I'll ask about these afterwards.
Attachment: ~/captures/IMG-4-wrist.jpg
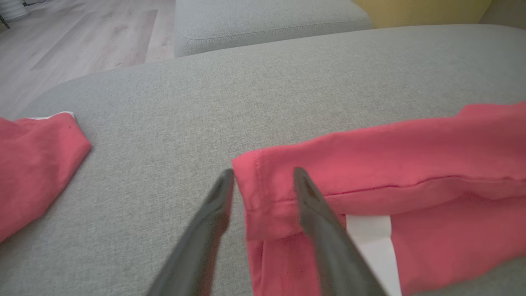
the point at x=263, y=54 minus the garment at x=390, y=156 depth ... 18.4 cm
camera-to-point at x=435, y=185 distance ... 11.4 cm
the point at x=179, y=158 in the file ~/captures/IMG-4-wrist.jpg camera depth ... 17.8 cm
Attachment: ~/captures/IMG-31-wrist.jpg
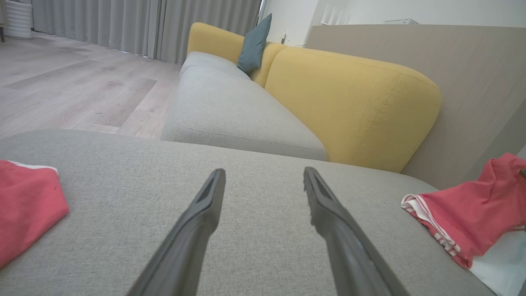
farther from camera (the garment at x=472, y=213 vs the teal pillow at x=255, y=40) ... the teal pillow
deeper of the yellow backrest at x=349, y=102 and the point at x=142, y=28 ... the point at x=142, y=28
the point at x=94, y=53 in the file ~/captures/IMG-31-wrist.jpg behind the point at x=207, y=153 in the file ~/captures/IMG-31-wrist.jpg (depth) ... 200.0 cm
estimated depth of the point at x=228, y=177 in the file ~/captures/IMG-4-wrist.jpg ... 9.6 cm
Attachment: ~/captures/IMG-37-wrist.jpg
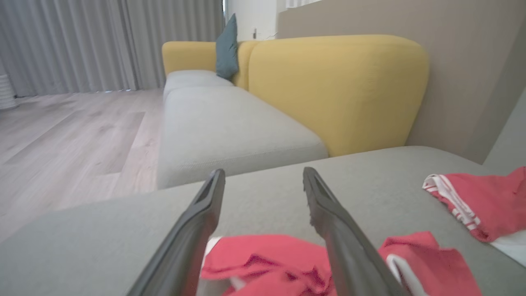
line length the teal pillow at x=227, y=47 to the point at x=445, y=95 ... 157.1 cm
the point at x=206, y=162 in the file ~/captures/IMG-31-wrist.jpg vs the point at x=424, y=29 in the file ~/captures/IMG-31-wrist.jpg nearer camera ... the point at x=206, y=162 in the file ~/captures/IMG-31-wrist.jpg
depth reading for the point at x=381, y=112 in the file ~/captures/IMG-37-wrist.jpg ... 65.2 cm
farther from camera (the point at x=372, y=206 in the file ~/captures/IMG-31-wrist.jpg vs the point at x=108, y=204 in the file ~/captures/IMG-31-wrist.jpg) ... the point at x=372, y=206 in the file ~/captures/IMG-31-wrist.jpg
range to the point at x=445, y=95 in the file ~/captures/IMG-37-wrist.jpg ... 66.6 cm
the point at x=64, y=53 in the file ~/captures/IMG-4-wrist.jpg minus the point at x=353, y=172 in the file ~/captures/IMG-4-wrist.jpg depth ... 114.8 cm
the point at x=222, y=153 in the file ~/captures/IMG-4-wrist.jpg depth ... 17.9 cm
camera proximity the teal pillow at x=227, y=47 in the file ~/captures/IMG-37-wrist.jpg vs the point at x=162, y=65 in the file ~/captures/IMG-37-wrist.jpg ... the teal pillow at x=227, y=47 in the file ~/captures/IMG-37-wrist.jpg
